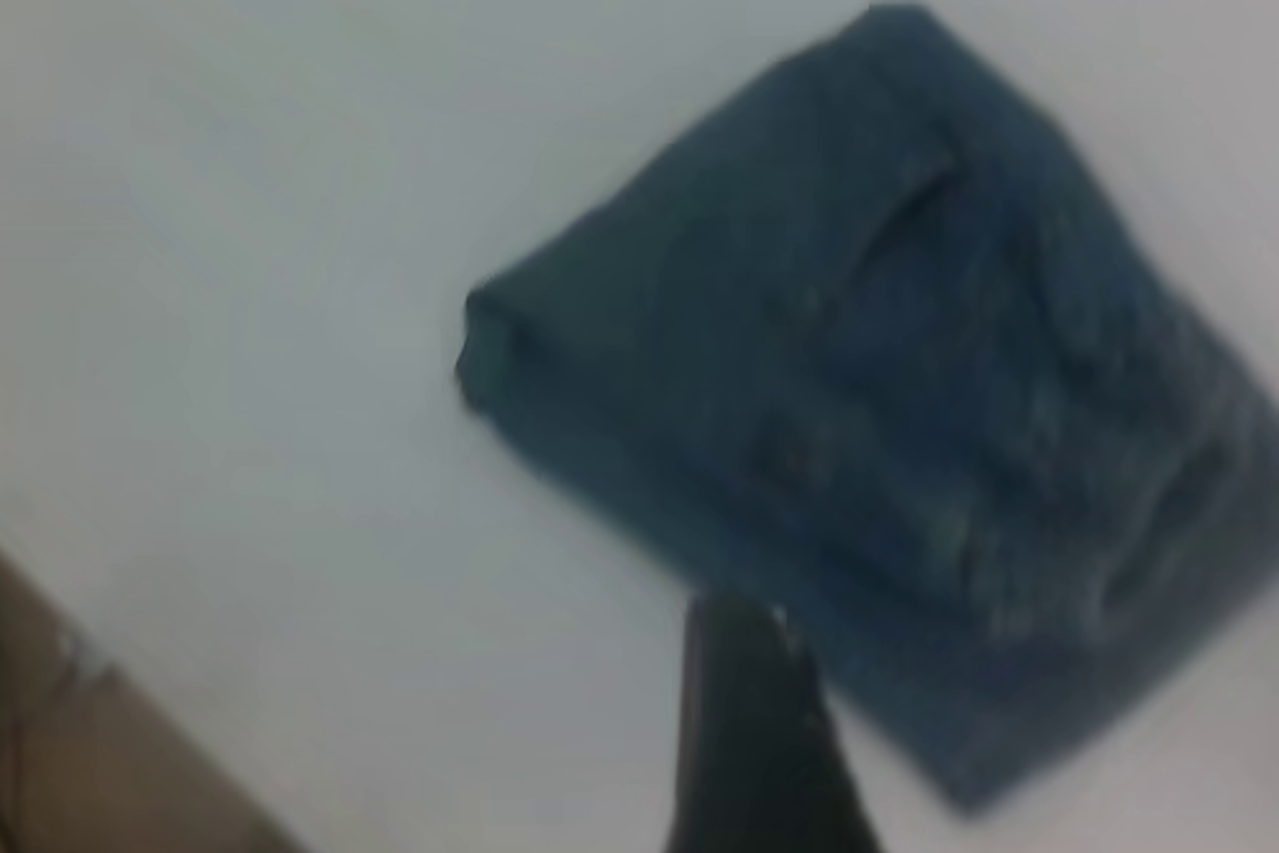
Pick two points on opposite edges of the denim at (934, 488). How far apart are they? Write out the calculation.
True size ≈ 27.5 cm
Endpoints: (671, 146), (1112, 718)
Size in pixels = √((1112 − 671)² + (718 − 146)²) = 722 px
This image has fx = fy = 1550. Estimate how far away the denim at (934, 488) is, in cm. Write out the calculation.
Depth = focal length × true size ÷ size in pixels = 1550 × 27.5 ÷ 722 = 59.0 cm
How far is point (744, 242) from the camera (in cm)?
63.5
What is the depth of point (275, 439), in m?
0.63
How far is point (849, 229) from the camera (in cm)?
63.0
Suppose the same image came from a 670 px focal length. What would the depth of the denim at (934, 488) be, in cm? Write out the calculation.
Depth = focal length × true size ÷ size in pixels = 670 × 27.5 ÷ 722 = 25.5 cm
